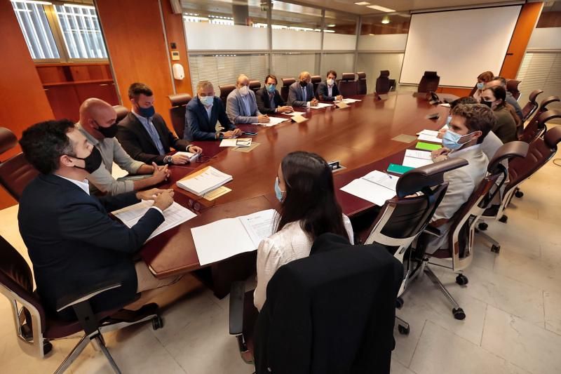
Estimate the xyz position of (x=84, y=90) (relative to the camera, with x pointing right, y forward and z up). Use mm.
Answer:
(-3588, 4895, 1772)

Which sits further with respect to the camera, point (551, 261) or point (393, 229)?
point (551, 261)

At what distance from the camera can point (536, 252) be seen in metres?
2.32

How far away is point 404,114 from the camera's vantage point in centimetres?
384

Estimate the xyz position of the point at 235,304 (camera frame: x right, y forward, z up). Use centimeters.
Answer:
(-18, 107, -47)

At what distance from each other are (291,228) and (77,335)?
1.37m

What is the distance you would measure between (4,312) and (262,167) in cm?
199

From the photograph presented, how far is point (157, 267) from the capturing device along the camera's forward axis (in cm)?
112

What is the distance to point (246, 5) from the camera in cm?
525

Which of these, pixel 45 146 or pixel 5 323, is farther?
pixel 5 323

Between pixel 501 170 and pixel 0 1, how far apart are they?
448cm

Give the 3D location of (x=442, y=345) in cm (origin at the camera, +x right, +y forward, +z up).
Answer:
(96, 158, -94)

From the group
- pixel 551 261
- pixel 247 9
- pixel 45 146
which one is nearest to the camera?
pixel 45 146

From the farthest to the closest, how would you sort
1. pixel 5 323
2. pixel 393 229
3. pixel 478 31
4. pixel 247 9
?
pixel 478 31
pixel 247 9
pixel 5 323
pixel 393 229

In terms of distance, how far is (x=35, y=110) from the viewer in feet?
10.2

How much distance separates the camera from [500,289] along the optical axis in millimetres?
1952

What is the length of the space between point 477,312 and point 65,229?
2385 millimetres

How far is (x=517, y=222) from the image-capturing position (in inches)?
107

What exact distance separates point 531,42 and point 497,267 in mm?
6625

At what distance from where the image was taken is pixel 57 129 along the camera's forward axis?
114 centimetres

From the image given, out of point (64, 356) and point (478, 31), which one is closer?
point (64, 356)

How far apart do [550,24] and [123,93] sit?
867cm

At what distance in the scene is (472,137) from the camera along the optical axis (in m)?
1.79
